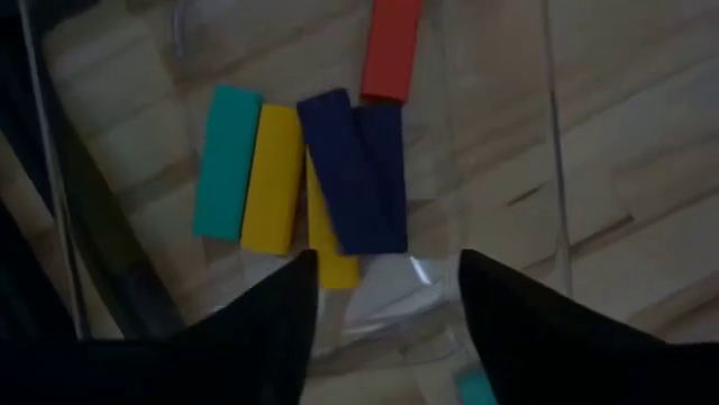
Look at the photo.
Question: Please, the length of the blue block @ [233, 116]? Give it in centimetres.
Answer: 7.5 centimetres.

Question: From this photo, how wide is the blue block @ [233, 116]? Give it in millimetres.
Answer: 25 millimetres.

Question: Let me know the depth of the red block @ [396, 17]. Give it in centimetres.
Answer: 18.0 centimetres.

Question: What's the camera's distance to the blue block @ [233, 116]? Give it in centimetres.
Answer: 18.1 centimetres.

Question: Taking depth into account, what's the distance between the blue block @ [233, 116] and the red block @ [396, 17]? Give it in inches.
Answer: 3.7 inches.

